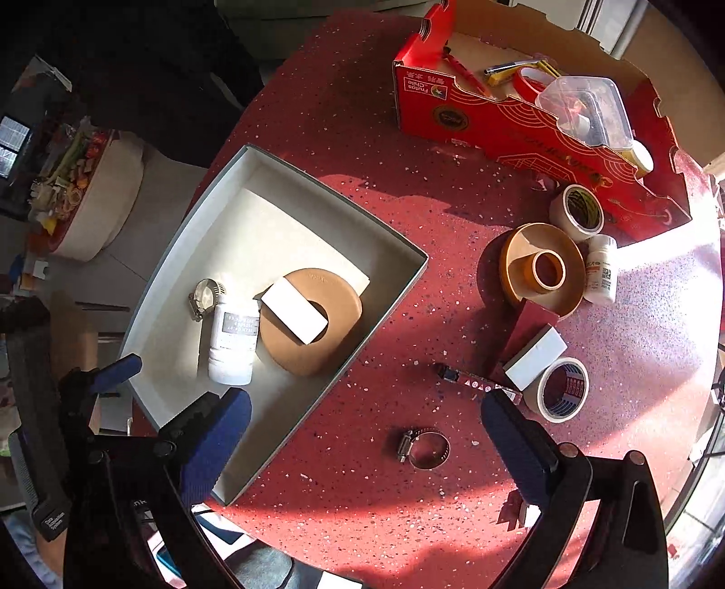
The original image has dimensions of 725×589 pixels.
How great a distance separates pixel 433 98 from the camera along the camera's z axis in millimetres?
167

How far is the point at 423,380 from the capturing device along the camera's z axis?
0.702 ft

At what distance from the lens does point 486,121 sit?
169 mm

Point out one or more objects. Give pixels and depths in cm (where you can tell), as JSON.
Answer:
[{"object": "orange dish", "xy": [542, 270], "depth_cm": 20.3}, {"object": "small white bottle", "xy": [601, 270], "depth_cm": 17.0}, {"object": "red speckled counter", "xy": [364, 200]}, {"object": "beige tape roll", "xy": [576, 211], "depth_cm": 19.4}, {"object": "red carton", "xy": [521, 123], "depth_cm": 15.0}, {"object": "thin dark stick", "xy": [476, 383], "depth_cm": 18.5}]

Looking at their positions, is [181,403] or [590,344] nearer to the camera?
[590,344]

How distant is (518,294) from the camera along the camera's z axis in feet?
0.674

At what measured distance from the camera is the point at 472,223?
0.717 feet

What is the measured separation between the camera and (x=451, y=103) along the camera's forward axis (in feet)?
0.543

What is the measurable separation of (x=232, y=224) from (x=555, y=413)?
33.9 cm

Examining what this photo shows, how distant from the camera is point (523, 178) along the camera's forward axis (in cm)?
21.4

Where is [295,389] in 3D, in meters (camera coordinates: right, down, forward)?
(-0.058, 0.067, 0.225)

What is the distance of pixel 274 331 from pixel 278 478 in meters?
0.147

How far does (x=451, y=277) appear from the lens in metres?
0.218

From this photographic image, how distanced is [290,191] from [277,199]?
1.5cm

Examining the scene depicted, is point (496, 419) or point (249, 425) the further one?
point (249, 425)

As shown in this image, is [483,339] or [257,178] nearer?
[483,339]

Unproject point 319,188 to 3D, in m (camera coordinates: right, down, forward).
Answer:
(-0.037, -0.100, 0.212)

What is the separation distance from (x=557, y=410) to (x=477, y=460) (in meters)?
0.081
